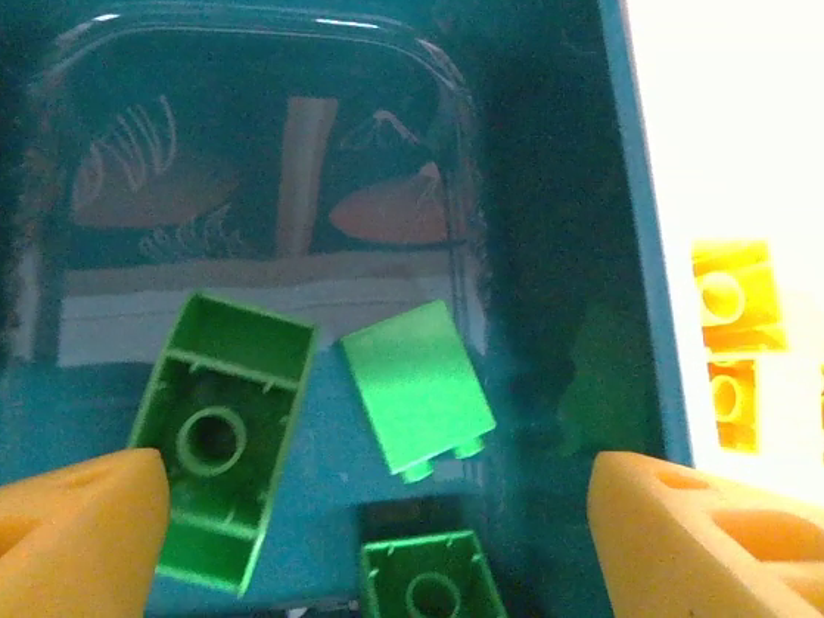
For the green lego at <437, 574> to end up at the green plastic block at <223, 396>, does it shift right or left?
Left
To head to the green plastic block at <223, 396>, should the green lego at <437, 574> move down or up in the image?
Up
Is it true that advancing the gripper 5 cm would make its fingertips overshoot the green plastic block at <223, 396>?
Yes
